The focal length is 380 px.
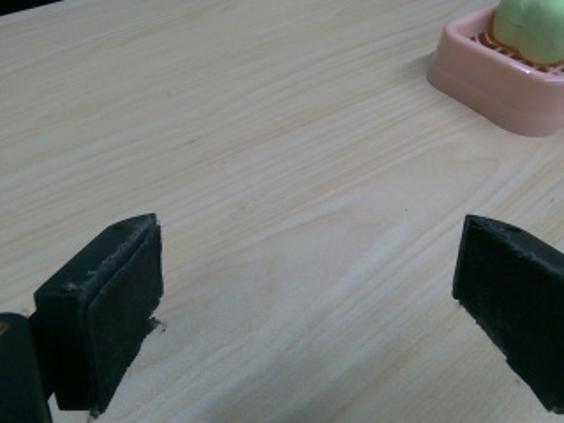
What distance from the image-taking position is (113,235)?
0.08 metres

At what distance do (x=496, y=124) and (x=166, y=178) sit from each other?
0.19 meters

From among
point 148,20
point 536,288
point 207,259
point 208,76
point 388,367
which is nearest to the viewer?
point 536,288

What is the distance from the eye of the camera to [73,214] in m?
0.18

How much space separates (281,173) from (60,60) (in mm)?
199

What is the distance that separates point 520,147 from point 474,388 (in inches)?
5.50

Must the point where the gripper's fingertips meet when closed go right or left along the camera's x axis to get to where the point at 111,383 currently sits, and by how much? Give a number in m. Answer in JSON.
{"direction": "left", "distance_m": 0.039}

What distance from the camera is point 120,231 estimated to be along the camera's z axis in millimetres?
82

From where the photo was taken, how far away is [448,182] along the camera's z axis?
7.70 inches

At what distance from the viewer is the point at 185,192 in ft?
0.63

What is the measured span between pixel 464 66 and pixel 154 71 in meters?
0.20

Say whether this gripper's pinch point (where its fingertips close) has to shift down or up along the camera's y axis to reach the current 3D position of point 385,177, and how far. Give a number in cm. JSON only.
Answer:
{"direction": "up", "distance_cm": 2.5}

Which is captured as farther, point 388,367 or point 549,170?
point 549,170

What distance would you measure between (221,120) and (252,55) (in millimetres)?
76

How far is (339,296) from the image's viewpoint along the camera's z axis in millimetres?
156

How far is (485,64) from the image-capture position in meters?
0.22

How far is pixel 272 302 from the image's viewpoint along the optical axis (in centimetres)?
15.5

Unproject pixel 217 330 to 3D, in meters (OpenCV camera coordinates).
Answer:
(-0.025, 0.046, 0.148)

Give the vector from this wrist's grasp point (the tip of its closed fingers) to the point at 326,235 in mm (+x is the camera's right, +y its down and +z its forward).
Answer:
(13, 3, 62)

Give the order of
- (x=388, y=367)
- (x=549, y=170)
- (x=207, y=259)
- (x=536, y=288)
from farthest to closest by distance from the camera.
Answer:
(x=549, y=170)
(x=207, y=259)
(x=388, y=367)
(x=536, y=288)

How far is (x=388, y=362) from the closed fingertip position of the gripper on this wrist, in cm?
6.2

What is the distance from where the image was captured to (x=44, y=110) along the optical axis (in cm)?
23.8

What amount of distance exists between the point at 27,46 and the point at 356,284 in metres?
0.30

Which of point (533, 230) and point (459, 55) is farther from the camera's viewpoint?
point (459, 55)

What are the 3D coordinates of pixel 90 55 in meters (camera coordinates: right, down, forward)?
(-0.142, -0.115, 0.279)

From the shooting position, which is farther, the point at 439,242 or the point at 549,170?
the point at 549,170

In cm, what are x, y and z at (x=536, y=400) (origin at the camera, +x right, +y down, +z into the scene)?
(8.7, 6.5, 13.1)
